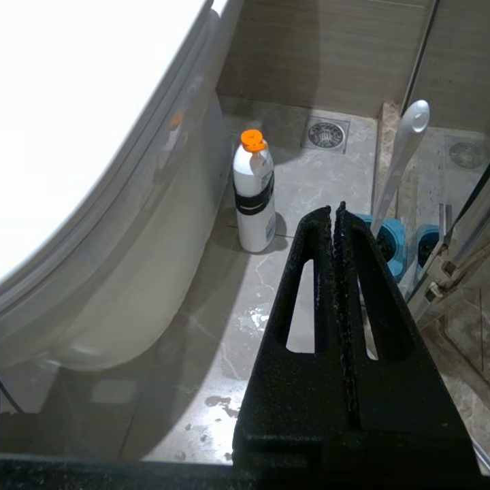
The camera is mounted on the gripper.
Input: Can you estimate how wide the white cleaner bottle actually is?
Output: 58 millimeters.
Input: What's the depth to the white cleaner bottle?
Output: 596 millimeters.
Input: I need the actual distance from the white cleaner bottle at pixel column 254, row 164 to the toilet bowl at pixel column 39, row 140, not the on-screen one.
Output: 295 millimeters.
